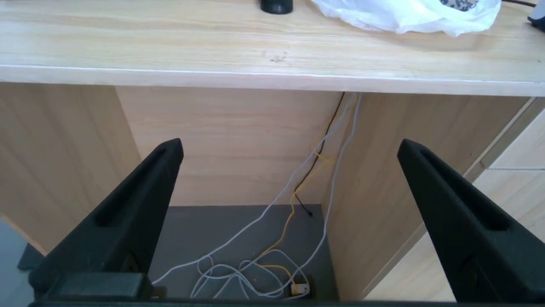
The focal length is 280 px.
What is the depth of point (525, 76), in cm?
32.9
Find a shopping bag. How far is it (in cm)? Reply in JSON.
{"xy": [400, 13], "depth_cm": 35.0}
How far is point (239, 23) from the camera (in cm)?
36.8
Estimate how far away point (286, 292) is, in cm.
102.7
